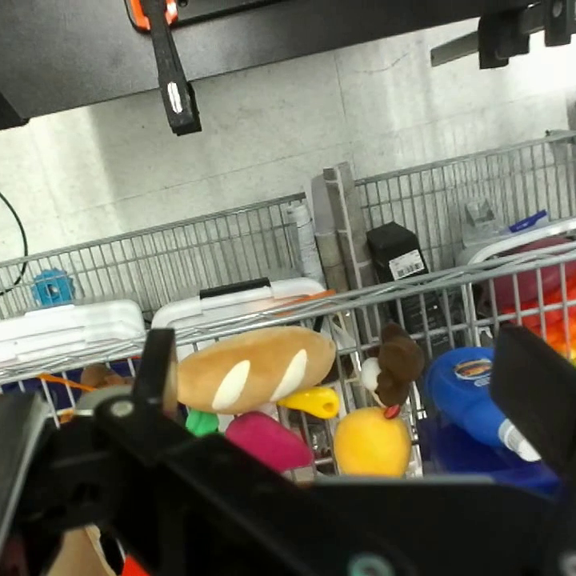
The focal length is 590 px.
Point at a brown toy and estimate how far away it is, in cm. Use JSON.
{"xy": [400, 363], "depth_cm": 47.8}
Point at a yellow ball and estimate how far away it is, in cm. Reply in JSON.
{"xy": [373, 442], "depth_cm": 48.7}
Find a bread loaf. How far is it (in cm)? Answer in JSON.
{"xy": [256, 369], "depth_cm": 46.3}
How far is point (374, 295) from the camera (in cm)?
51.0
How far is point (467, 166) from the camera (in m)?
1.114
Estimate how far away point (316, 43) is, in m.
0.417
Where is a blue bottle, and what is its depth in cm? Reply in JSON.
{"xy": [467, 396], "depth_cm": 45.6}
